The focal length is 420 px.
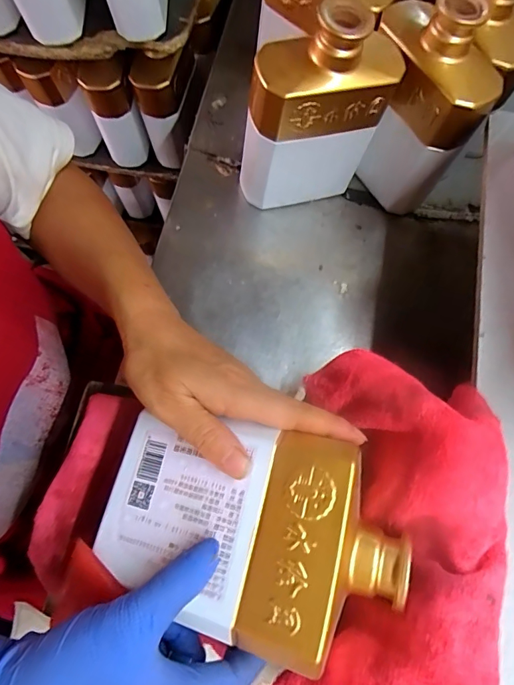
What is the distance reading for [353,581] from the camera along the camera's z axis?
8.36 inches

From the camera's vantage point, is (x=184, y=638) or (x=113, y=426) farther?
(x=113, y=426)

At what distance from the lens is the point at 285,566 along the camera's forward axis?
20.6 centimetres

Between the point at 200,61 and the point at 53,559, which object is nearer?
the point at 53,559

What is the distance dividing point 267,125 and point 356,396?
0.22 metres

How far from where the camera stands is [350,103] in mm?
313

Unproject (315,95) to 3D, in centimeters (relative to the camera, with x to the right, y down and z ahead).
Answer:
(4.2, -17.7, 29.8)

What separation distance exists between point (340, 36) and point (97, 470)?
1.085 ft

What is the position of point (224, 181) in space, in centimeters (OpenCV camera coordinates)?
(-3.3, -16.5, 42.8)

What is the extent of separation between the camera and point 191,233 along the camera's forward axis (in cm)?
40.4

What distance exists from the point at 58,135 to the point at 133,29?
0.20 metres

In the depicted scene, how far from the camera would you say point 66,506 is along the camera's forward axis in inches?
10.91

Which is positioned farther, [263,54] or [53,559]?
[263,54]

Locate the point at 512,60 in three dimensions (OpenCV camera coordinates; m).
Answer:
(0.198, -0.218, 0.323)

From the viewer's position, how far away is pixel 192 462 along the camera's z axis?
0.24 m

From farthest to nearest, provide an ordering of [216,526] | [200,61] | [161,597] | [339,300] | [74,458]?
[200,61], [339,300], [74,458], [216,526], [161,597]

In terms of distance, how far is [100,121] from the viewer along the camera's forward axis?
1.796ft

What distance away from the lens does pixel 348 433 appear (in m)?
0.24

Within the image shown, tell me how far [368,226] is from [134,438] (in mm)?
302

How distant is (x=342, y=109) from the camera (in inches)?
12.44

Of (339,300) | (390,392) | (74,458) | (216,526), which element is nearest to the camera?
(216,526)

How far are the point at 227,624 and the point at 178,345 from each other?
14.7 cm

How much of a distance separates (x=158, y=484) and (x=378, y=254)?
296mm
